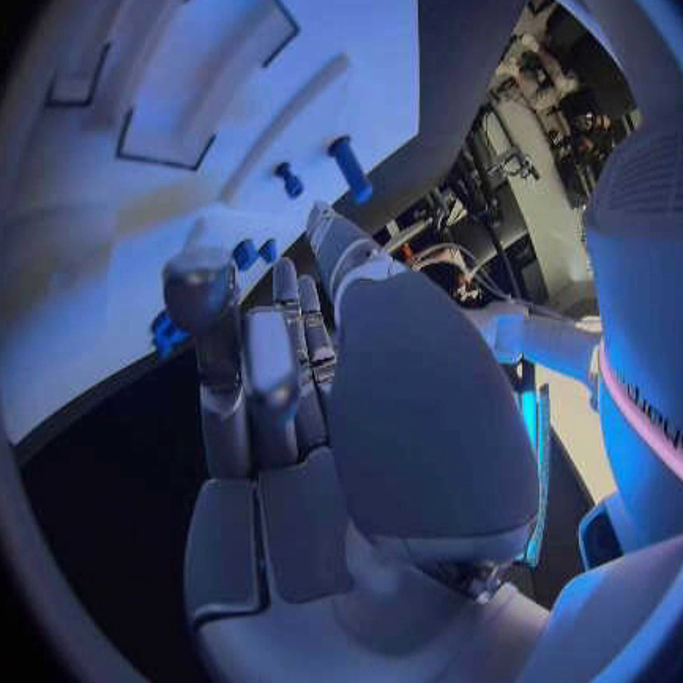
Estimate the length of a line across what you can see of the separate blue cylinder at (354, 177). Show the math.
Real span ≈ 4.7 cm
Opposite edges: (336, 139), (365, 201)
Apparent span = √((365 - 336)² + (201 - 139)²) = 68 px
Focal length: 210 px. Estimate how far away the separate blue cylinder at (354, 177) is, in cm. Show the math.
Distance from the camera = focal length · real span / apparent span = 210 · 4.7 / 68 = 14.5 cm
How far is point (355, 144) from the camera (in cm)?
17.0
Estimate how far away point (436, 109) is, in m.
0.190
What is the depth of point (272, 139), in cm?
10.4
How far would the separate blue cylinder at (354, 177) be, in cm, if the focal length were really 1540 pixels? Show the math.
Distance from the camera = focal length · real span / apparent span = 1540 · 4.7 / 68 = 106.4 cm
